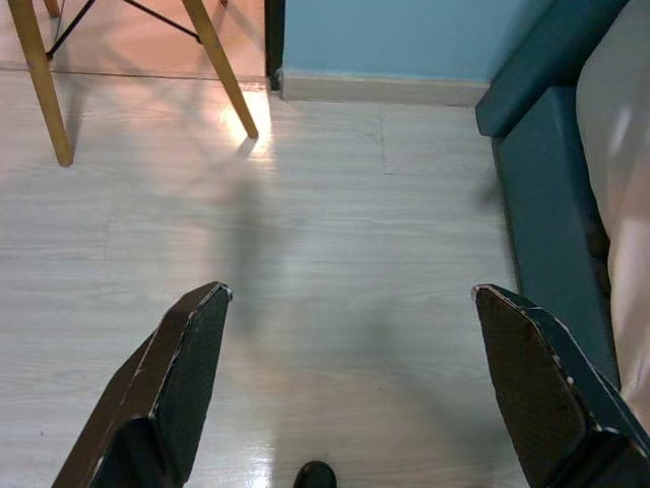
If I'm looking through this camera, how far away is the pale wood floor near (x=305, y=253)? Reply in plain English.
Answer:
That's 82.2 centimetres.
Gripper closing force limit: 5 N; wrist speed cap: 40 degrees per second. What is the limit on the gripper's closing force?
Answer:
The closing force limit is 5 N.
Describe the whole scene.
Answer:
A gripper with two dark, worn jaws is held over a pale, wood-look floor with soft reflections. Wooden furniture legs with black metal rods stand at the top left, and a light blue wall is at the top. Along the right side is a teal piece of furniture with a pale, cushion-like shape on it.
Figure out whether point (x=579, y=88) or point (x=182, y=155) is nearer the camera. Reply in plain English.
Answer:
Closer: point (x=579, y=88)
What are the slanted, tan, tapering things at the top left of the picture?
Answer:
They are the wooden legs of a piece of furniture.
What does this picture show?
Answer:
It shows a gripper's two dark jaws above a pale floor, with wooden furniture legs, a blue wall and teal furniture around the edges.
